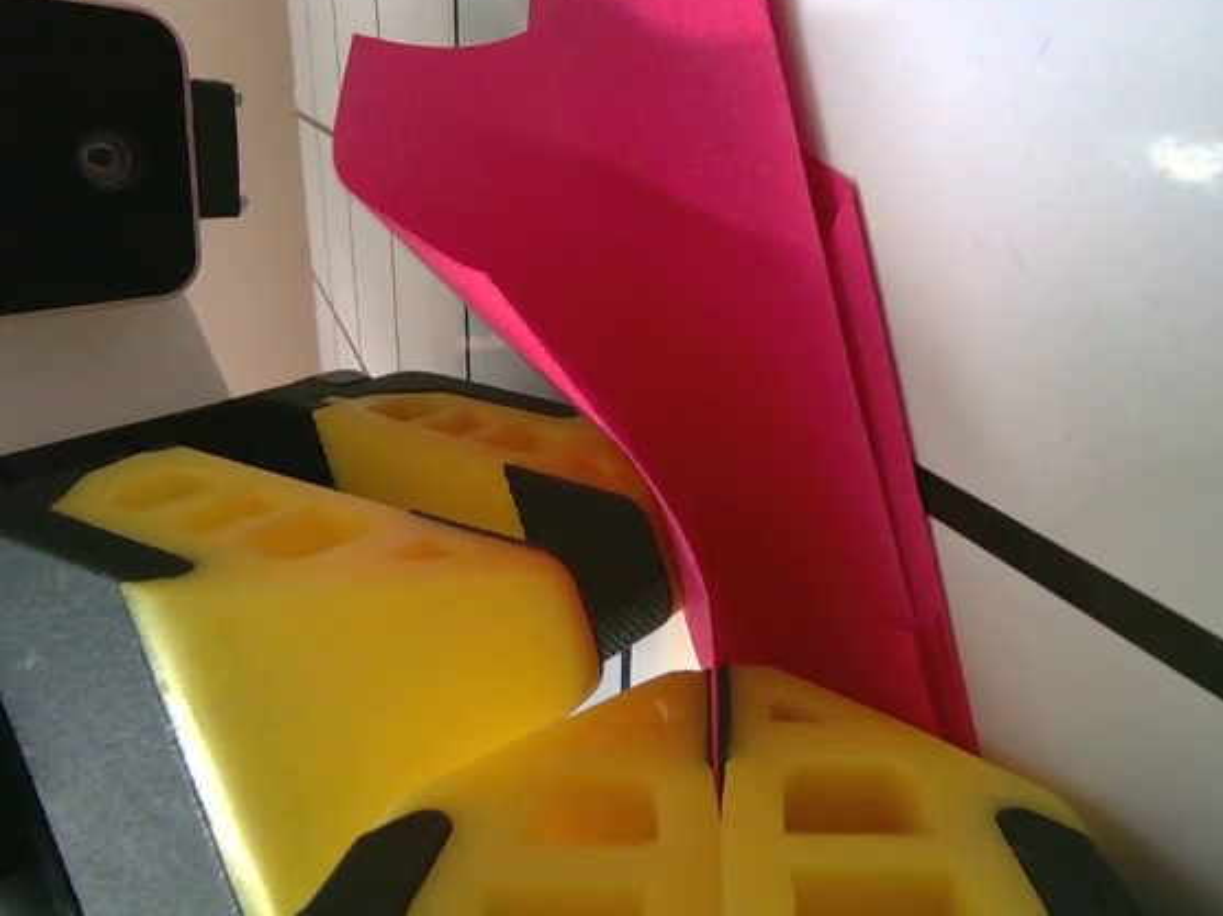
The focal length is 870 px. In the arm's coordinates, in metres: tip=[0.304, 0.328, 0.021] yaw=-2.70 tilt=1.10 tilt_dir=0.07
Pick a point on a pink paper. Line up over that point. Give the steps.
Pink paper: at (662, 302)
Going straight down, the gripper lands at: (811, 691)
Error right in the picture ≈ -0.017 m
Error up in the picture ≈ 0.044 m
Picture right, in the arm's axes = (cos(yaw), sin(yaw)) = (cos(-2.70), sin(-2.70)) = (-0.904, -0.427)
Picture up, in the arm's axes = (-sin(yaw), cos(yaw)) = (0.427, -0.904)
Move = error right × picture right + error up × picture up = -0.017 × (-0.904, -0.427) + 0.044 × (0.427, -0.904) = (0.034, -0.033) m
Target = tip + move = (0.304, 0.328) + (0.034, -0.033) = (0.338, 0.295) m
Length of the move = √(0.034² + (-0.033)²) = 0.047 m
Lined up already (within 0.02 m)? 0.047 ≥ 0.02, so no
